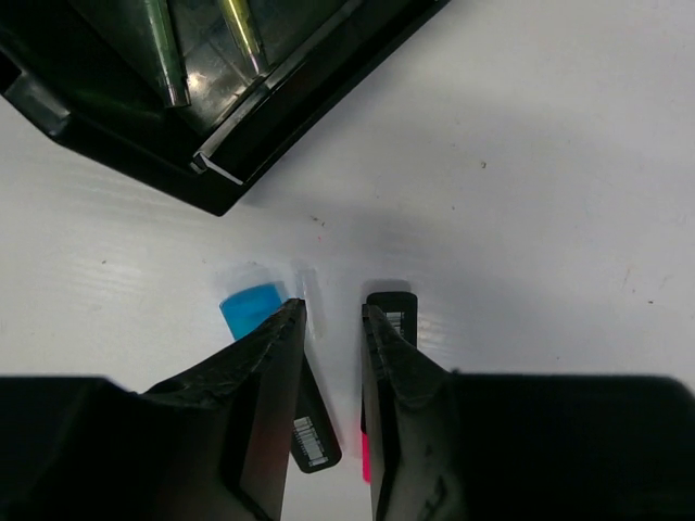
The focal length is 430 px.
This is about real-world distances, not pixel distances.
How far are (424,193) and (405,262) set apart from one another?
0.033m

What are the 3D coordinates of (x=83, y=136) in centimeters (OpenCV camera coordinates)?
(-6.2, -3.0, 9.9)

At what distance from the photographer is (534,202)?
19.8 cm

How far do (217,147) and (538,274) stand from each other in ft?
0.527

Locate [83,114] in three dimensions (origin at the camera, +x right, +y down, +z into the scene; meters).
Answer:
(-0.061, -0.035, 0.097)

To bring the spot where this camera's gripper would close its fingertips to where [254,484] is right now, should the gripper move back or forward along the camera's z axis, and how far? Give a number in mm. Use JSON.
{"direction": "back", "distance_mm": 70}

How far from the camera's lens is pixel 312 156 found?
0.180 metres

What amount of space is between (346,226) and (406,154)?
40mm

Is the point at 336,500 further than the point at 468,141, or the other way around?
the point at 336,500

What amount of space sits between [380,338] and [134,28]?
143 mm

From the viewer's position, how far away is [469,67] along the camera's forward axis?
17.5 centimetres

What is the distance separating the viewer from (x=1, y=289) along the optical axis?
0.183 meters

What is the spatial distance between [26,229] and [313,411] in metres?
0.149

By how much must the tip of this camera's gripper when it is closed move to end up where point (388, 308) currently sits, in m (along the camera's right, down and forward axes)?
(0.025, 0.004, 0.045)

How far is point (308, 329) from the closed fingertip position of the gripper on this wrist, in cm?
6.0

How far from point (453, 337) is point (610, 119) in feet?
0.404

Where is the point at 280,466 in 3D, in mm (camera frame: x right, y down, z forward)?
(-17, 51, 108)

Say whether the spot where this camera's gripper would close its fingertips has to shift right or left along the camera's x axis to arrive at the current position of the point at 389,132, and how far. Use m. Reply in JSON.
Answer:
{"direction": "right", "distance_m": 0.024}

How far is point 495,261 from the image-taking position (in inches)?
8.08

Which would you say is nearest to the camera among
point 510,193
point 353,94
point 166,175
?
point 166,175

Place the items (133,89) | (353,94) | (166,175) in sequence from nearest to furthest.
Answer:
(166,175)
(133,89)
(353,94)

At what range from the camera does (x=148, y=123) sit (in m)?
0.129

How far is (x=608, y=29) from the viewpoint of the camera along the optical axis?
0.176 meters

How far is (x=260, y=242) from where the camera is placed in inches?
7.46

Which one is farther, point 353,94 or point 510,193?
point 510,193

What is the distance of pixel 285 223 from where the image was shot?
188 millimetres

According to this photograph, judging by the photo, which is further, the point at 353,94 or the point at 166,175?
the point at 353,94
